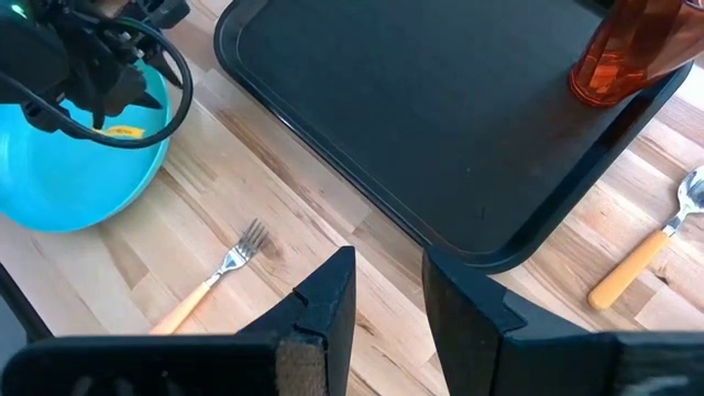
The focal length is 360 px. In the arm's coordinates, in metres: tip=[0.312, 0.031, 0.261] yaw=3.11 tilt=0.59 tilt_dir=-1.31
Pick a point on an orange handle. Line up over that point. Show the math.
Orange handle: at (624, 274)
Where the gripper would land: (419, 269)
Offset right in the image ≈ 0.195 m
Offset up in the image ≈ -0.006 m
Image right, in the arm's axes = (cos(yaw), sin(yaw)) = (cos(3.11), sin(3.11)) = (-1.000, 0.032)
Image up, in the arm's axes = (-sin(yaw), cos(yaw)) = (-0.032, -1.000)
Move = offset right · image right + offset up · image up = 0.195 · (-1.000, 0.032) + (-0.006) · (-0.032, -1.000) = (-0.195, 0.012) m
Target = tip + move = (0.312, 0.031) + (-0.195, 0.012) = (0.117, 0.043) m
Length of the move = √((-0.195)² + 0.012²) = 0.195 m
Lined up before moving (within 0.02 m)? 0.195 ≥ 0.02, so no
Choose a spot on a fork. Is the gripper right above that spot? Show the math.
Fork: at (238, 256)
Where the gripper would land: (419, 269)
Offset right in the image ≈ -0.202 m
Offset up in the image ≈ 0.014 m
Image right, in the arm's axes = (cos(yaw), sin(yaw)) = (cos(3.11), sin(3.11)) = (-1.000, 0.032)
Image up, in the arm's axes = (-sin(yaw), cos(yaw)) = (-0.032, -1.000)
Move = offset right · image right + offset up · image up = -0.202 · (-1.000, 0.032) + 0.014 · (-0.032, -1.000) = (0.202, -0.020) m
Target = tip + move = (0.312, 0.031) + (0.202, -0.020) = (0.514, 0.011) m
Length of the move = √(0.202² + (-0.020)²) = 0.203 m
Lined up (within 0.02 m)? 0.203 ≥ 0.02, so no
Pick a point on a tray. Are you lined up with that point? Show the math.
Tray: at (414, 84)
Where the gripper would land: (419, 269)
Offset right in the image ≈ 0.001 m
Offset up in the image ≈ 0.210 m
Image right, in the arm's axes = (cos(yaw), sin(yaw)) = (cos(3.11), sin(3.11)) = (-1.000, 0.032)
Image up, in the arm's axes = (-sin(yaw), cos(yaw)) = (-0.032, -1.000)
Move = offset right · image right + offset up · image up = 0.001 · (-1.000, 0.032) + 0.210 · (-0.032, -1.000) = (-0.008, -0.210) m
Target = tip + move = (0.312, 0.031) + (-0.008, -0.210) = (0.304, -0.179) m
Length of the move = √((-0.008)² + (-0.210)²) = 0.210 m
Lined up (within 0.02 m)? 0.210 ≥ 0.02, so no
